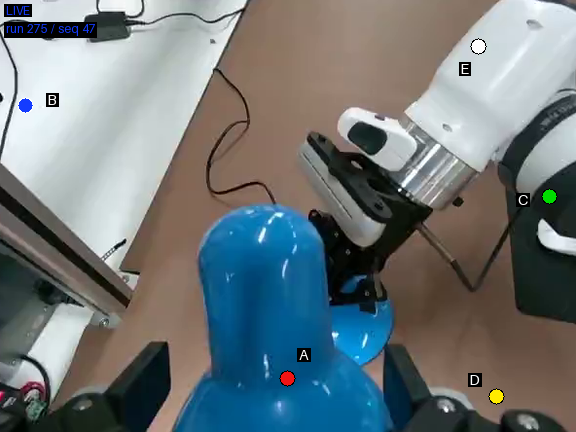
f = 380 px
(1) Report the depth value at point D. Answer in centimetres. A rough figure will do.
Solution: 40
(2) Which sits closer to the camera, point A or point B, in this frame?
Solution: point A
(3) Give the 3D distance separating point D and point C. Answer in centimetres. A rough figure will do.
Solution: 24
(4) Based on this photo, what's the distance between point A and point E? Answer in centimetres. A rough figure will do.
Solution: 28
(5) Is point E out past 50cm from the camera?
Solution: no
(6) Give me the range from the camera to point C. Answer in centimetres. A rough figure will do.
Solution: 30
